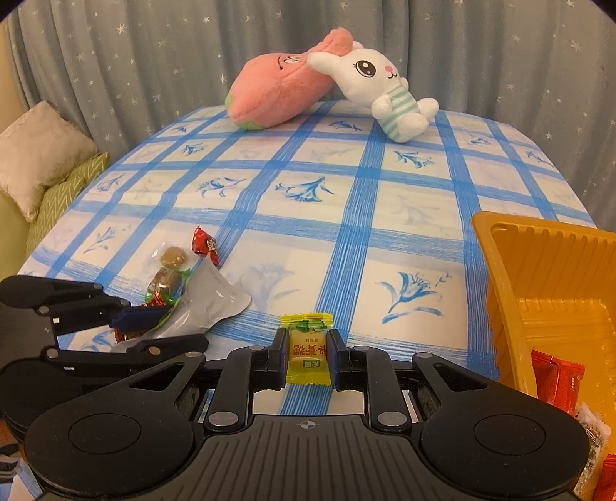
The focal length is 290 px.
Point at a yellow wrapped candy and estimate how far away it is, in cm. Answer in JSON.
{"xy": [307, 349], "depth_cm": 13.0}
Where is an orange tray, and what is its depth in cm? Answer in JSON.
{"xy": [547, 293], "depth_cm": 17.9}
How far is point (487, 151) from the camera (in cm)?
36.1
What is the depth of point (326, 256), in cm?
24.2
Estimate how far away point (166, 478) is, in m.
0.036
